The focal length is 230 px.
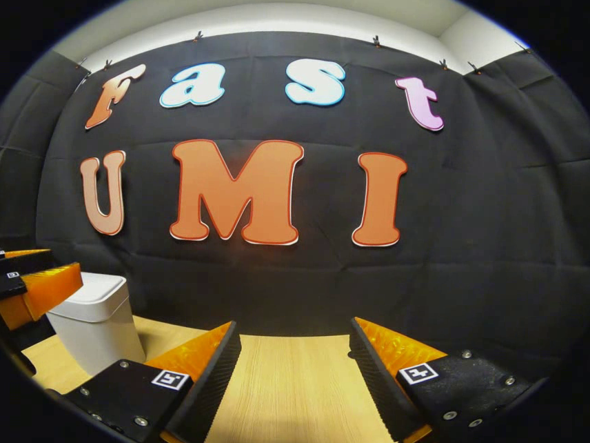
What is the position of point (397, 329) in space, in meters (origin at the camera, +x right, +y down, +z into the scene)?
(0.390, 0.454, 0.668)

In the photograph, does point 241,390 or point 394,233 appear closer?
point 241,390

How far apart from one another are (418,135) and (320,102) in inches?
13.79

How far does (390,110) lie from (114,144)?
36.33 inches

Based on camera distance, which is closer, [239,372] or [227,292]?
[239,372]

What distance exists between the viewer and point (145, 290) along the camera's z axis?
57.4cm

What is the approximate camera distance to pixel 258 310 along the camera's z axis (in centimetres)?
61.6

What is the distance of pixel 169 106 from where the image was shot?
52.3 cm

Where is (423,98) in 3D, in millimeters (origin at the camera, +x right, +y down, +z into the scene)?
(502, -543, 614)

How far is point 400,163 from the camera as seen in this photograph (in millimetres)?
598

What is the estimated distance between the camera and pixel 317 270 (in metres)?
0.605

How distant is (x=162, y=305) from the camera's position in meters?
0.589

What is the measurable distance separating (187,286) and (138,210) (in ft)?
0.999

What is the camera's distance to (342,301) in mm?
632

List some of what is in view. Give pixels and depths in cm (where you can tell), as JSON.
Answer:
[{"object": "desktop", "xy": [292, 395], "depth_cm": 36.6}, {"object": "bin", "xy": [96, 319]}]

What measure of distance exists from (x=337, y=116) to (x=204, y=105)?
400 millimetres

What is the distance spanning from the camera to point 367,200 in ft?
1.945
